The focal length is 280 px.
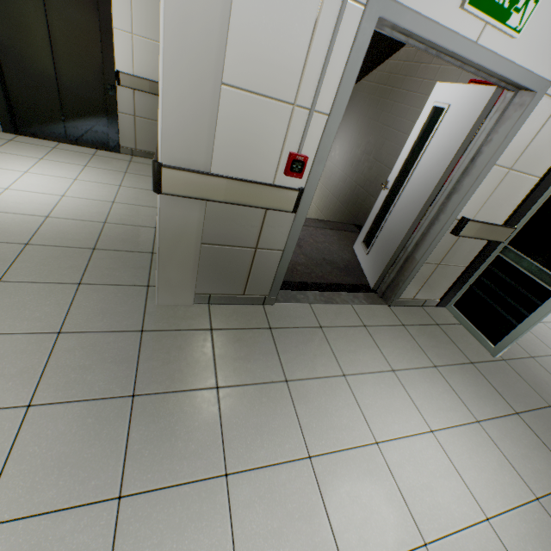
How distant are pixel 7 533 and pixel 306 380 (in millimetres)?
1651

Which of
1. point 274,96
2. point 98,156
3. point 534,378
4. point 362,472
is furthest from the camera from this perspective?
point 98,156

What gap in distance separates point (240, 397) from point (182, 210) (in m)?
1.29

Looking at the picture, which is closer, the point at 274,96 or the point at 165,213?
the point at 274,96

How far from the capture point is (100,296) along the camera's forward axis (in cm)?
217

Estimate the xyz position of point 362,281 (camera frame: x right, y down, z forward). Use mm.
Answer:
(1064, 79, 3389)

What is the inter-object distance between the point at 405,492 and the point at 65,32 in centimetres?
607

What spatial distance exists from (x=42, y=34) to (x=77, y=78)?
0.52 meters

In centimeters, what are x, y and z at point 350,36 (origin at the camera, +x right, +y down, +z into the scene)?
(40, -127, 146)

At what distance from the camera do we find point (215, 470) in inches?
58.0

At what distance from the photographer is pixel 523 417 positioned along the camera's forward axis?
2352 millimetres

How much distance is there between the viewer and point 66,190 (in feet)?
10.6

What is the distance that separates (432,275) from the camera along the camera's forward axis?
300 centimetres

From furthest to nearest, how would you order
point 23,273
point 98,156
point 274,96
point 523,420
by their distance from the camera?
1. point 98,156
2. point 523,420
3. point 23,273
4. point 274,96

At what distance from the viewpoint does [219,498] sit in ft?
4.54

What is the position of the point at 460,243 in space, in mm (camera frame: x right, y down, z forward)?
(1856, -325, 2770)

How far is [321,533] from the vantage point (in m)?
1.38

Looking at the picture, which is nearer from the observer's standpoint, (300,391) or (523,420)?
(300,391)

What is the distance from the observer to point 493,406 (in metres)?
2.36

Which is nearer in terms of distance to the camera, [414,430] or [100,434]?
[100,434]

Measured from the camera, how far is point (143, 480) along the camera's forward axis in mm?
1360

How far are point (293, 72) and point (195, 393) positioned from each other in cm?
198

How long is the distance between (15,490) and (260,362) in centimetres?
138
